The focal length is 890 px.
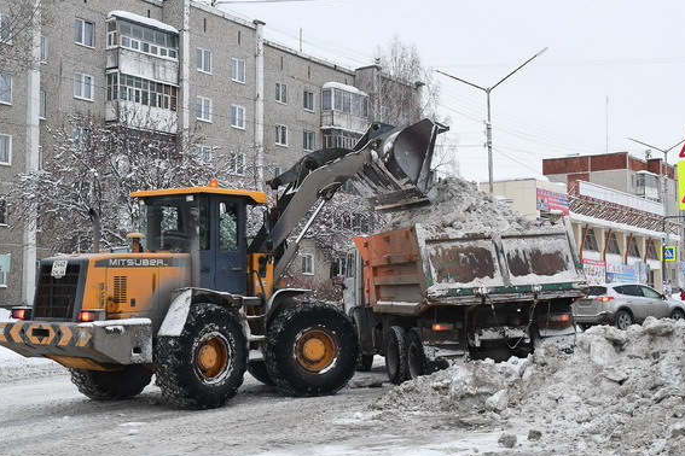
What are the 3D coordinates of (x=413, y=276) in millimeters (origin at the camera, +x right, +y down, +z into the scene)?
(989, 679, 12315)

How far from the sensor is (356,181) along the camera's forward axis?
13.7 meters

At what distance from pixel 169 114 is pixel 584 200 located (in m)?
30.8

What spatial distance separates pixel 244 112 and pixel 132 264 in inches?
1574

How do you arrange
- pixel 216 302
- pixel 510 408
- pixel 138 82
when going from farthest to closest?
pixel 138 82 > pixel 216 302 > pixel 510 408

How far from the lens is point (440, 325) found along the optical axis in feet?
40.2

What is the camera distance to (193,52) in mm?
46638

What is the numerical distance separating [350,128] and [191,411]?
45851 mm

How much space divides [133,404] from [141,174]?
1920cm

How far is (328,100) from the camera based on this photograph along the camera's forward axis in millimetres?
54981

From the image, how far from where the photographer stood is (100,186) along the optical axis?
1193 inches

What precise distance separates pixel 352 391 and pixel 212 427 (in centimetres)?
364

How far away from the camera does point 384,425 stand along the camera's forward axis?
373 inches

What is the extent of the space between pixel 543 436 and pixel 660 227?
71.9 metres

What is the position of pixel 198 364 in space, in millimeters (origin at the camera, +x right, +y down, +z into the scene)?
(-1758, 1678, 10922)

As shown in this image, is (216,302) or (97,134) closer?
(216,302)

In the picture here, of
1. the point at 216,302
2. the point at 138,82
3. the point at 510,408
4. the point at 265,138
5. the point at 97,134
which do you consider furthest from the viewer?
the point at 265,138

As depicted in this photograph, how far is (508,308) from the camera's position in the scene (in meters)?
12.4

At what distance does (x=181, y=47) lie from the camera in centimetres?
4571

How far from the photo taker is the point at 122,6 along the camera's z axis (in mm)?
43530

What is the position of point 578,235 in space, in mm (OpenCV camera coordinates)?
(16601, 553, 62314)

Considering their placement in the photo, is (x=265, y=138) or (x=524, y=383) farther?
(x=265, y=138)

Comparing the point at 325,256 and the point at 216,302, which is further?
the point at 325,256
